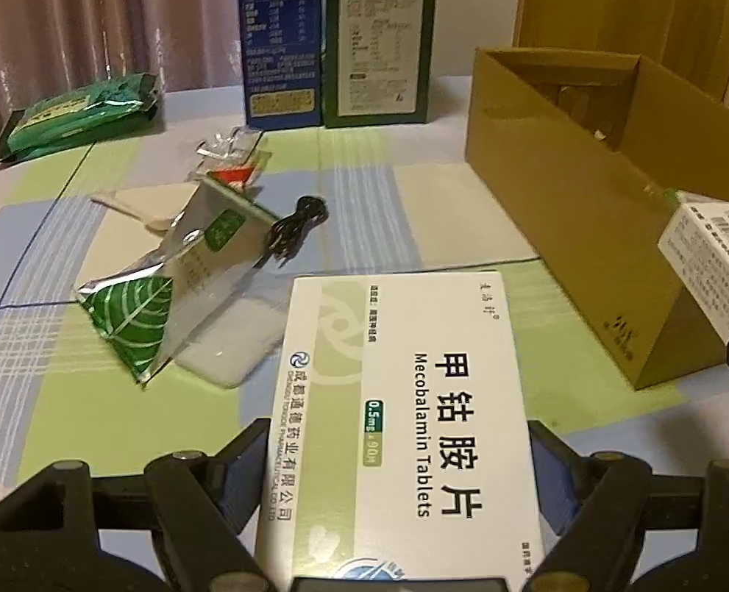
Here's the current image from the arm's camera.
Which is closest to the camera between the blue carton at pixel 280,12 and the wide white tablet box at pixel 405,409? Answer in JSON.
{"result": "wide white tablet box"}
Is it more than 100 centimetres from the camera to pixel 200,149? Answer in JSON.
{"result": false}
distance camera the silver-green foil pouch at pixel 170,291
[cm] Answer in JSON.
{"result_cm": 36.2}
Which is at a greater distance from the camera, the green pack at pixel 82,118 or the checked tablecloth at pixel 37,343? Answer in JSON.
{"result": "green pack"}
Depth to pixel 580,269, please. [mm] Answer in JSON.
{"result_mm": 387}
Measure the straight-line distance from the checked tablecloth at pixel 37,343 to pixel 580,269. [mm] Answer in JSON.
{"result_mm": 416}
